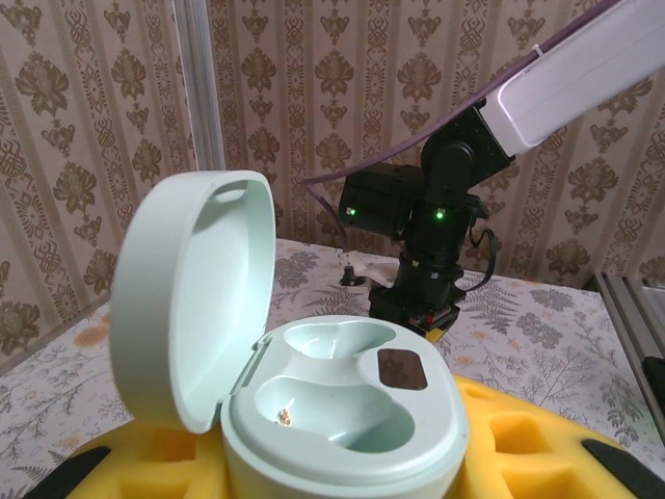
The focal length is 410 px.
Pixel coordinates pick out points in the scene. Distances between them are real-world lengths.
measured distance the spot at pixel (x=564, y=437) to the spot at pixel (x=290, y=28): 723 millimetres
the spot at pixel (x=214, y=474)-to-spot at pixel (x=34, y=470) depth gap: 303 millimetres
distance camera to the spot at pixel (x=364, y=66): 651 millimetres
